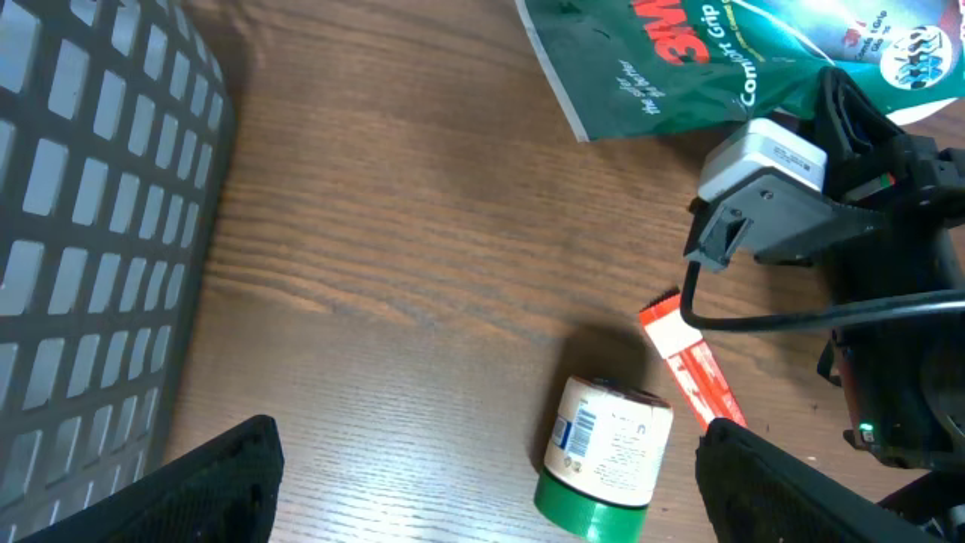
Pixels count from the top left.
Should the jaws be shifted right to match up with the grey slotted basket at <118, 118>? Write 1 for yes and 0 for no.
0
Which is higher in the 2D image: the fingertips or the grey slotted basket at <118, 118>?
the grey slotted basket at <118, 118>
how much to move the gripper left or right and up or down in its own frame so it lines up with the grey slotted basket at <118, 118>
15.4 centimetres left, 4.1 centimetres up
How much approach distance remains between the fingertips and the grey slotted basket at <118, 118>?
13.9 centimetres
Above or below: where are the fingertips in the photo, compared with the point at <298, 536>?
above
